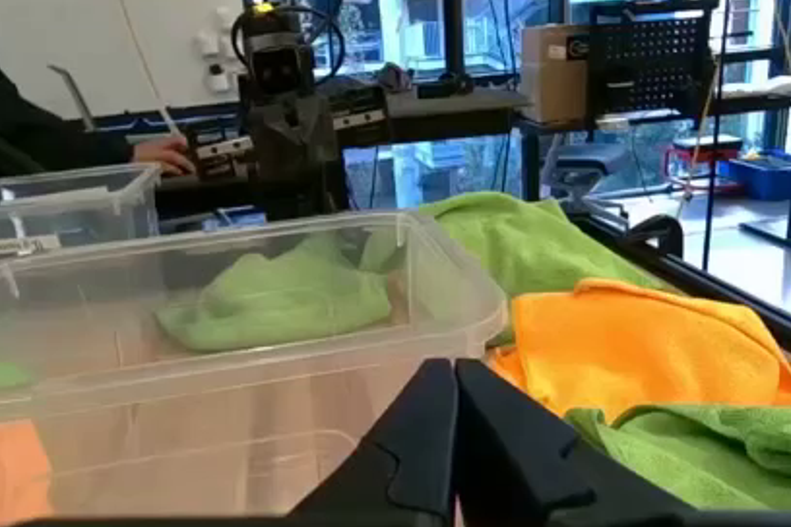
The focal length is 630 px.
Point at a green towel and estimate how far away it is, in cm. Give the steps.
Pixel: (295, 297)
Edges: (166, 332), (371, 272)
Size in the image = √((371 − 166)² + (332 − 272)²) = 214 px
True size ≈ 12.8 cm
Distance from the camera = focal length × true size ÷ size in the image = 630 × 12.8 ÷ 214 = 37.7 cm
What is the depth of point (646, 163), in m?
3.711
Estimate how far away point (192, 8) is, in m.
3.348
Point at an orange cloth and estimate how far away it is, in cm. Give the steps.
Pixel: (627, 345)
Edges: (497, 349), (778, 349)
Size in the image = 778 − 497 = 281 px
True size ≈ 18.7 cm
Distance from the camera = focal length × true size ÷ size in the image = 630 × 18.7 ÷ 281 = 41.9 cm
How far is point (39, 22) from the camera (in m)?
3.188
